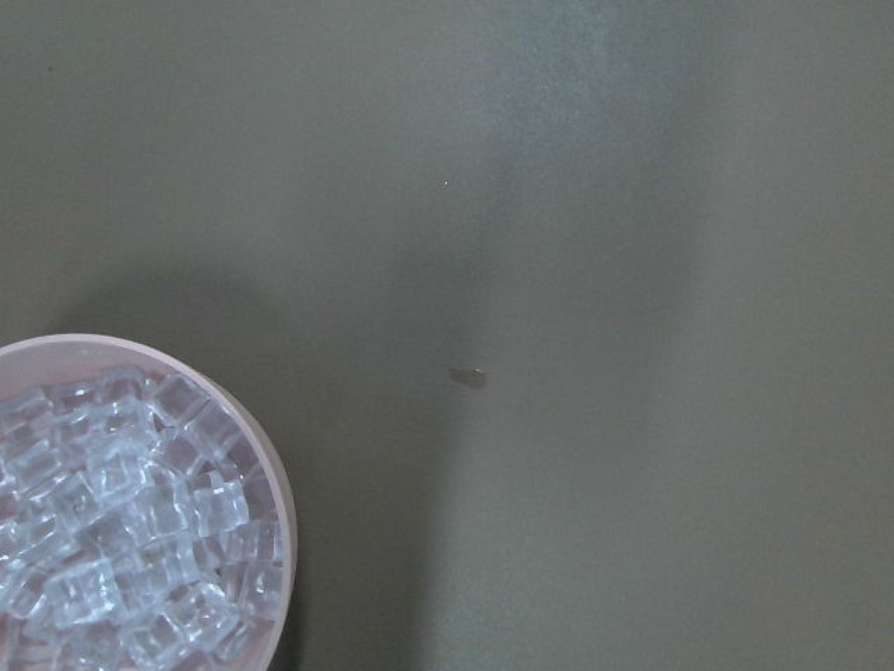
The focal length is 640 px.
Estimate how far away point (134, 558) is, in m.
0.318
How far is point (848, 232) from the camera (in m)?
0.376
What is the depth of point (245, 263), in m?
0.389
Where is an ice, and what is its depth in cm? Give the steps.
Location: (178, 397)
Edges: (161, 384), (192, 415)
Span in pixels = sqrt((192 - 161)**2 + (415 - 384)**2) = 44 px
Physical span ~ 2.3 cm
Distance from the camera = focal length * physical span / span in pixels = 640 * 2.3 / 44 = 33.5 cm
